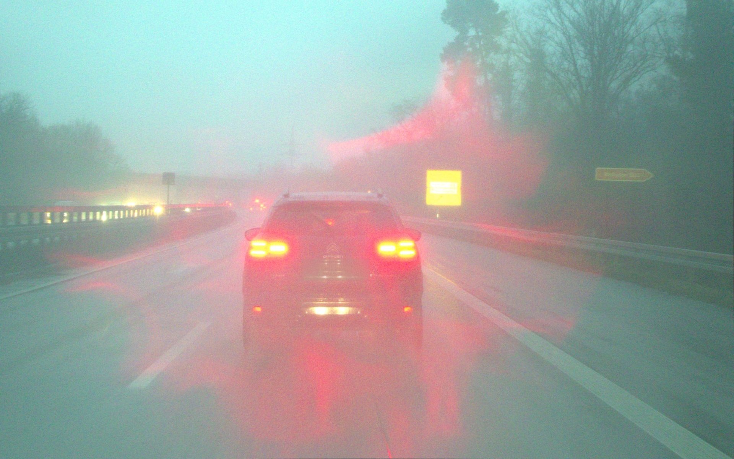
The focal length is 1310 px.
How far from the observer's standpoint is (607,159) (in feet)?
113

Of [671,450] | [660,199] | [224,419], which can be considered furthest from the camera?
[660,199]

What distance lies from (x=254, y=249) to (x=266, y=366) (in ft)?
3.45

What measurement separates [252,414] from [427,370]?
161 centimetres

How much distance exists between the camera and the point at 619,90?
113 ft

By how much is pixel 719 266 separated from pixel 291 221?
9.93 m

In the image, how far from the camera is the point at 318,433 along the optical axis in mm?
11663

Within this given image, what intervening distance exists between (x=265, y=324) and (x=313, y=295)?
0.53 metres

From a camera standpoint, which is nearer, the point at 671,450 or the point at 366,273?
the point at 671,450

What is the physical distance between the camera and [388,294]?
465 inches

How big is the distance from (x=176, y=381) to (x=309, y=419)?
1.24 metres

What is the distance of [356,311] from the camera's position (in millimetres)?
11818

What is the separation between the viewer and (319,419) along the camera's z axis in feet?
38.6

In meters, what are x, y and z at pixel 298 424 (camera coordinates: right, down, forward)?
(-0.59, 1.76, 11.69)

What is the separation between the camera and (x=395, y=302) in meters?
12.0

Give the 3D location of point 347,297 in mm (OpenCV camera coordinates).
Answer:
(-153, 647, 11810)

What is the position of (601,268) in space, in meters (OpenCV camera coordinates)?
(6.27, 1.14, 34.59)

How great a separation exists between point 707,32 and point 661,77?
14901 millimetres

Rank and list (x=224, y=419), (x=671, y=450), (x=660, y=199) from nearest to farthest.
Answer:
(x=671, y=450) < (x=224, y=419) < (x=660, y=199)

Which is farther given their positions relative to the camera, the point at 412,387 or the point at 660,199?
the point at 660,199

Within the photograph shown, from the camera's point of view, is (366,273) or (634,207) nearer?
(366,273)

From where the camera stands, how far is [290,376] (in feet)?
38.5

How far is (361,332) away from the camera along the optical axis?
11.8 metres
